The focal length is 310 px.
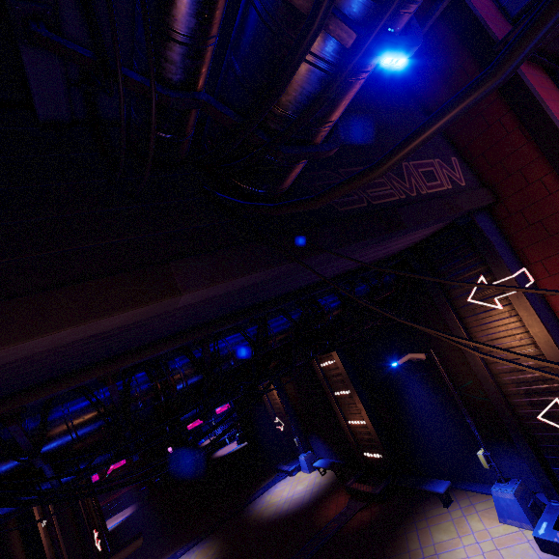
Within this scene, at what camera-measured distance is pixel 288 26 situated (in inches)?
125

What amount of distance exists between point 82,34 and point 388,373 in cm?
1479

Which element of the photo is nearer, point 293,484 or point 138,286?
point 138,286

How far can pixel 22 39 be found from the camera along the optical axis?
3360 millimetres

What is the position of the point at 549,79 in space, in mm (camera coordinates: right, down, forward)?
(8770, -6464, 10343)

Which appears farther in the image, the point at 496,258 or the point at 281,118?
the point at 496,258

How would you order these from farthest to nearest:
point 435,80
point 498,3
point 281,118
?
point 498,3
point 435,80
point 281,118

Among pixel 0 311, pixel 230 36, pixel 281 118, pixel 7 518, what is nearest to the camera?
pixel 0 311

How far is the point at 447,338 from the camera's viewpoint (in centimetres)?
242

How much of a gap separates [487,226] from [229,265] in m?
8.35

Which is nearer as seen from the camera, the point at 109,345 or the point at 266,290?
the point at 109,345

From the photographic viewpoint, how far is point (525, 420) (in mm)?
9509

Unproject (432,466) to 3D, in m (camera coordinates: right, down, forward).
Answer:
(6.81, 8.40, 13.63)

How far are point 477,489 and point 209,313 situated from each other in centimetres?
1295

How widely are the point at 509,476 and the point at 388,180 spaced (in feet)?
37.9

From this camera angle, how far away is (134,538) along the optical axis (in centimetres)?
554

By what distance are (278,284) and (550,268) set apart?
7.95 meters

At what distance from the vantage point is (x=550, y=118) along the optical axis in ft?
25.8

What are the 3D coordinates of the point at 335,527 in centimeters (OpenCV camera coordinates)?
(246, 1094, 1328)

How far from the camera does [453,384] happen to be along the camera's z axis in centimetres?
1181

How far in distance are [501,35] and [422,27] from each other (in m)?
3.36

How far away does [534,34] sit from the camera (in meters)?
1.53

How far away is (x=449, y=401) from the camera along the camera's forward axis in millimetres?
12111
